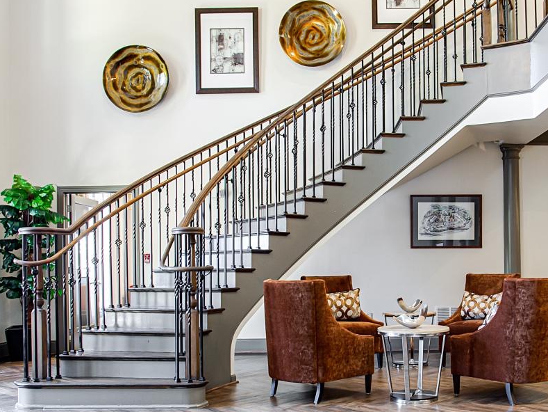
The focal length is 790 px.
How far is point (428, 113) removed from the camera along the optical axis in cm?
704

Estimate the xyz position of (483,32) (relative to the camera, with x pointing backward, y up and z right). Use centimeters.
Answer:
(-683, 154, 185)

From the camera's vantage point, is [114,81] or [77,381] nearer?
[77,381]

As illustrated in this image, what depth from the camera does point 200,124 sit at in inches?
375

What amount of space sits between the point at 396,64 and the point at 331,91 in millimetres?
1162

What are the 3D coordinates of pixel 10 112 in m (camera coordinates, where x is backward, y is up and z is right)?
(-9.89, 1.09, -3.02)

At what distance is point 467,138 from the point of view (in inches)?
302

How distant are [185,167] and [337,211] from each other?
257cm

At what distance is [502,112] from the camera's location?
6.62m

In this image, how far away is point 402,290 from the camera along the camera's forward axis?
893cm

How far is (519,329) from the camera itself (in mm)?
5615

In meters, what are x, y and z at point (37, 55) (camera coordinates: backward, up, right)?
(-9.90, 1.77, -2.73)

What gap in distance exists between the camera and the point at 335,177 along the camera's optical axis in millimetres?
7478

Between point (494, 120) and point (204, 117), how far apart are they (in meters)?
3.93

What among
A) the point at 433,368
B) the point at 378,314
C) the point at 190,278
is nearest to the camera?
the point at 190,278

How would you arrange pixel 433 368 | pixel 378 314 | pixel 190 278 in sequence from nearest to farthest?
pixel 190 278, pixel 433 368, pixel 378 314

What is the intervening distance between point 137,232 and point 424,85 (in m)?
3.29

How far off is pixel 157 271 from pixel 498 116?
327 cm

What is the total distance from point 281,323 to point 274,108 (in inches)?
153

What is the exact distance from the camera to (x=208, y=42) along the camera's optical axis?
9.53m

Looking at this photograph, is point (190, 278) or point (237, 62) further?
point (237, 62)

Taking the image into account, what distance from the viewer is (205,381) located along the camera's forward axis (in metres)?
6.09

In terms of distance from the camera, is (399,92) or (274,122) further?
(399,92)
